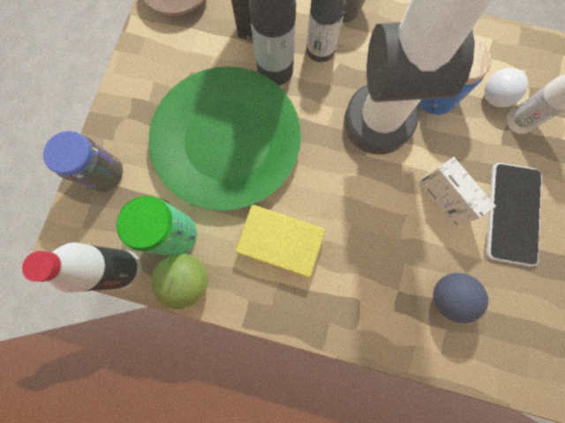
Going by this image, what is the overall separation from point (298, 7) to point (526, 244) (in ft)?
1.728

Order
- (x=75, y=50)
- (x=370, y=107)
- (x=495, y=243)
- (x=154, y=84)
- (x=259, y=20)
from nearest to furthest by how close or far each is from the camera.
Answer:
(x=259, y=20)
(x=370, y=107)
(x=495, y=243)
(x=154, y=84)
(x=75, y=50)

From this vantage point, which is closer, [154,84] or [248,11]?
[248,11]

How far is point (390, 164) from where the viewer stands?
0.530 metres

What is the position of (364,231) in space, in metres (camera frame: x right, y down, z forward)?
(0.123, 0.030, 0.510)

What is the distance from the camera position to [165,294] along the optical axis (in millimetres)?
431

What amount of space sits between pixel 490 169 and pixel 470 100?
0.120m

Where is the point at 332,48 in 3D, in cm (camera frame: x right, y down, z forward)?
(7.9, -25.9, 53.5)

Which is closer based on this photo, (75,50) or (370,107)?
(370,107)

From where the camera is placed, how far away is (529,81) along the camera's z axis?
0.555 m

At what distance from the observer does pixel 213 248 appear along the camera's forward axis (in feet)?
1.662

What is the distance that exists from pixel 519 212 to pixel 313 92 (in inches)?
14.35

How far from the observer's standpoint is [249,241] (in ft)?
1.573

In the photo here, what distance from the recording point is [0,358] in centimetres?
45.1

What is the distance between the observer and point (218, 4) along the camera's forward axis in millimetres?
584

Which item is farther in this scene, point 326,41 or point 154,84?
point 154,84

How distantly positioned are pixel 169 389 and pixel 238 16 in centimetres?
57.3

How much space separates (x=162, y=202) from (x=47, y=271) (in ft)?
0.433

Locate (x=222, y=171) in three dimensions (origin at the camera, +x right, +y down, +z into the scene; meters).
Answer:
(-0.092, -0.062, 0.524)

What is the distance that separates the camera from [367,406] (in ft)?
2.180

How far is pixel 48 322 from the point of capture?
133.1 centimetres

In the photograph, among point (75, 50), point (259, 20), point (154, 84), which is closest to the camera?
point (259, 20)

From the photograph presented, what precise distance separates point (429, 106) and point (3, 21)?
200.1 cm
